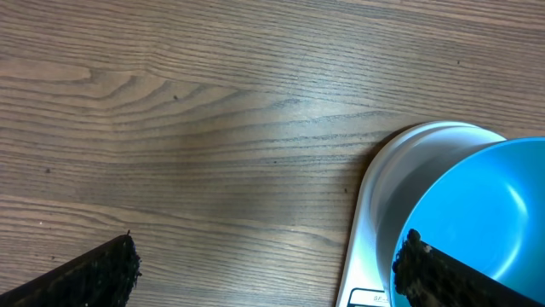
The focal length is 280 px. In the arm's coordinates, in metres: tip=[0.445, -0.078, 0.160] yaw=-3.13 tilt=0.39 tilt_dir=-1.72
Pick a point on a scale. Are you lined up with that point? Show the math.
Scale: at (434, 139)
Going straight down, the gripper lands at: (261, 177)
Error right in the picture ~ 0.135 m
Error up in the picture ~ 0.036 m
Picture right, in the arm's axes = (cos(yaw), sin(yaw)) = (cos(-3.13), sin(-3.13)) = (-1.000, -0.012)
Picture up, in the arm's axes = (-sin(yaw), cos(yaw)) = (0.012, -1.000)
Move = error right * picture right + error up * picture up = 0.135 * (-1.000, -0.012) + 0.036 * (0.012, -1.000) = (-0.135, -0.038) m
New position = tip + move = (0.445, -0.078) + (-0.135, -0.038) = (0.310, -0.116) m
Length of the move = sqrt((-0.135)**2 + (-0.038)**2) = 0.140 m
Lined up (within 0.02 m)? 0.140 >= 0.02, so no
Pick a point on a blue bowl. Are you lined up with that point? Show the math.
Blue bowl: at (478, 216)
Going straight down, the gripper lands at: (261, 177)
Error right in the picture ~ 0.181 m
Error up in the picture ~ -0.027 m
Picture right, in the arm's axes = (cos(yaw), sin(yaw)) = (cos(-3.13), sin(-3.13)) = (-1.000, -0.012)
Picture up, in the arm's axes = (-sin(yaw), cos(yaw)) = (0.012, -1.000)
Move = error right * picture right + error up * picture up = 0.181 * (-1.000, -0.012) + (-0.027) * (0.012, -1.000) = (-0.181, 0.025) m
New position = tip + move = (0.445, -0.078) + (-0.181, 0.025) = (0.264, -0.053) m
Length of the move = sqrt((-0.181)**2 + 0.025**2) = 0.183 m
Lined up (within 0.02 m)? 0.183 >= 0.02, so no
